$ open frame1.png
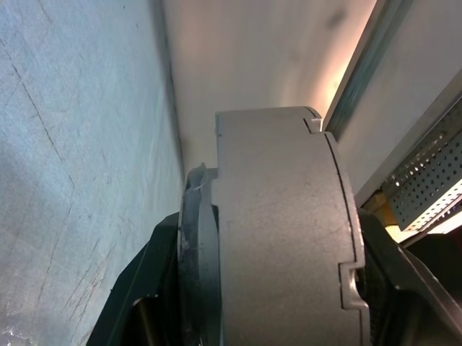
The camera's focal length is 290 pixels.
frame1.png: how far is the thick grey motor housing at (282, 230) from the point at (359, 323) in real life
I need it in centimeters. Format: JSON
{"estimate_cm": 2.5}
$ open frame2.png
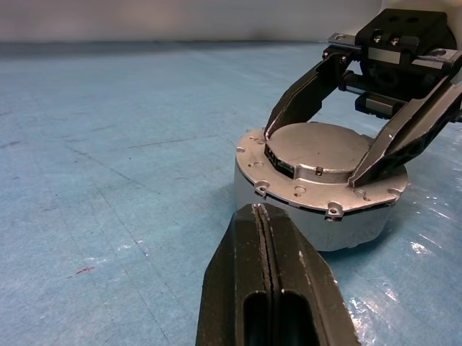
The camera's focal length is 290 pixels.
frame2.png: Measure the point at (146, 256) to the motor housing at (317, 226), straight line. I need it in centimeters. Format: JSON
{"estimate_cm": 8.4}
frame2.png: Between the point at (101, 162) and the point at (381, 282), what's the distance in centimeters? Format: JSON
{"estimate_cm": 19.0}
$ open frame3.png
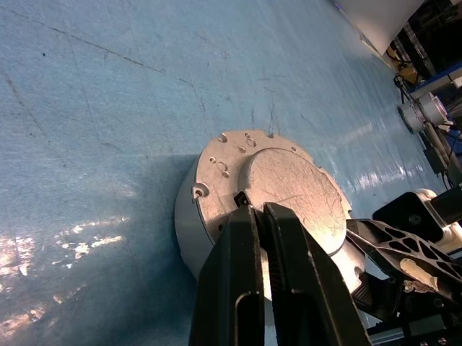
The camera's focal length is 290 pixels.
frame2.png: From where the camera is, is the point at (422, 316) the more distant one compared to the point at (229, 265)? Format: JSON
{"estimate": true}
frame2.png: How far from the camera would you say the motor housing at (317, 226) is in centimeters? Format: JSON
{"estimate_cm": 13.1}
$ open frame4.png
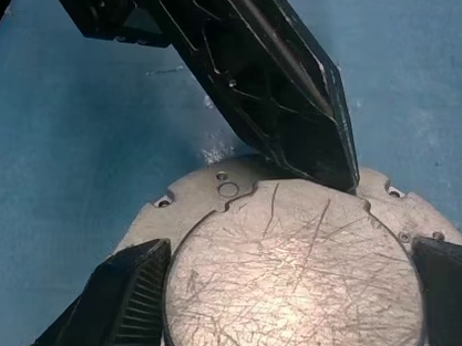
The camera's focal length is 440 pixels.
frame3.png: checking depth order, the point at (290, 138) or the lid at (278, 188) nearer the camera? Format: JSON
{"estimate": "lid at (278, 188)"}
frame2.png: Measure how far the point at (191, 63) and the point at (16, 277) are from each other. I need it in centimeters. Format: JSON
{"estimate_cm": 41.6}
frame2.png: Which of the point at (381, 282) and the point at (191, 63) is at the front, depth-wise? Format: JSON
{"estimate": "point at (381, 282)"}
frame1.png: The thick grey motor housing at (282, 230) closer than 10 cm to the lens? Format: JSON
{"estimate": true}
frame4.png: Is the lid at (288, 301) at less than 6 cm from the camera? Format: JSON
{"estimate": false}
